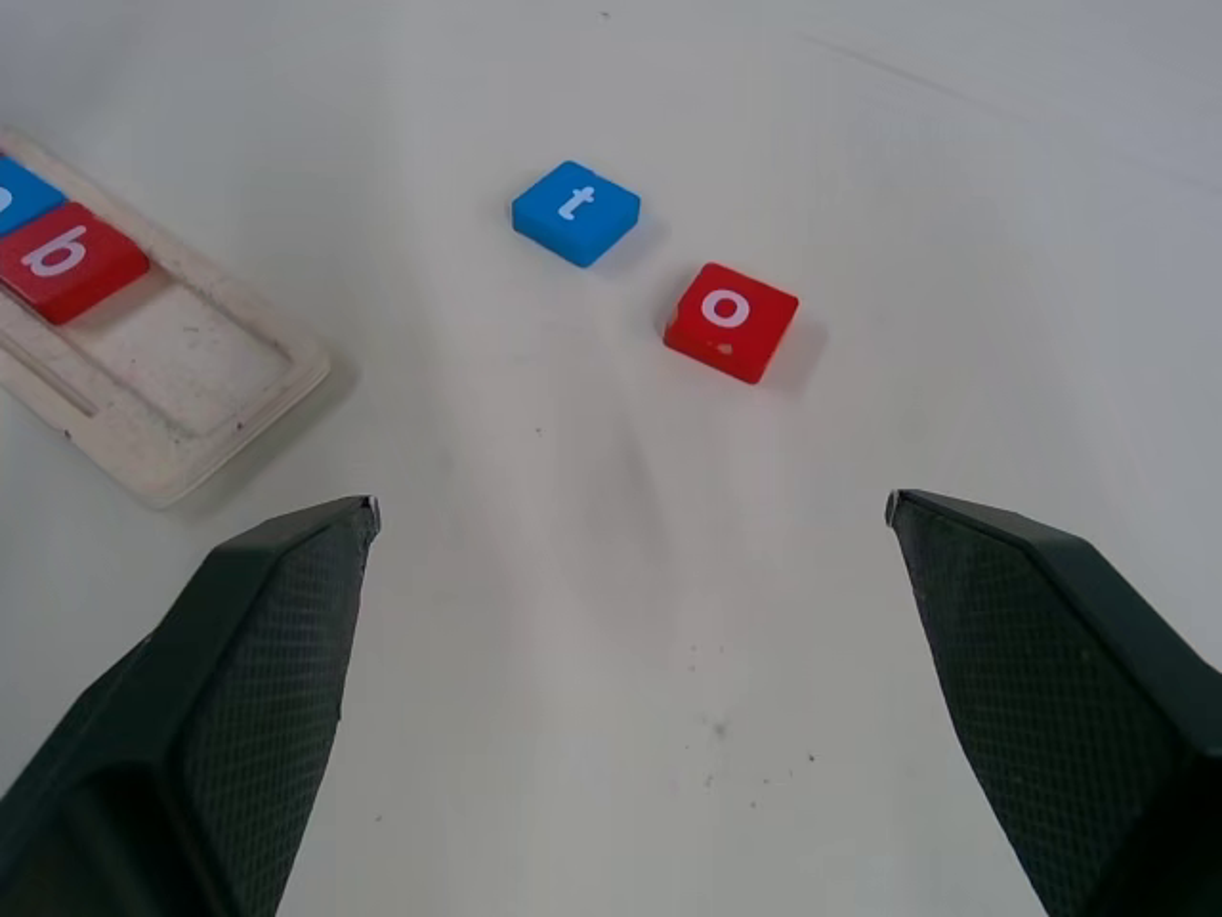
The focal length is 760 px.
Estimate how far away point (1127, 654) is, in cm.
6.2
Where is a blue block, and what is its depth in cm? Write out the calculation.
Position in the image: (575, 211)
Opposite edges: (531, 189), (620, 237)
Span in pixels = sqrt((620 - 531)^2 + (237 - 189)^2) = 101 px
Actual span ≈ 3.3 cm
Depth = focal length * actual span / span in pixels = 760 * 3.3 / 101 = 24.8 cm
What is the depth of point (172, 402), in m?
0.208
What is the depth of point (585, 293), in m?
0.235
